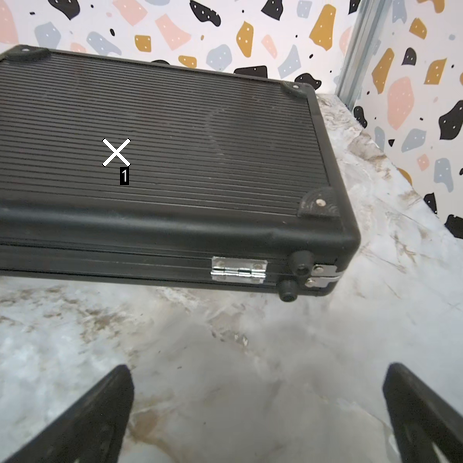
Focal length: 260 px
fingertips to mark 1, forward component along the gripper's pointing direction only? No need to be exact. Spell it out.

Ten centimetres

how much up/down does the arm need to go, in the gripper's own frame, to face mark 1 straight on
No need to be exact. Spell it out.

Up by six centimetres

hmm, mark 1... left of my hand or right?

Left

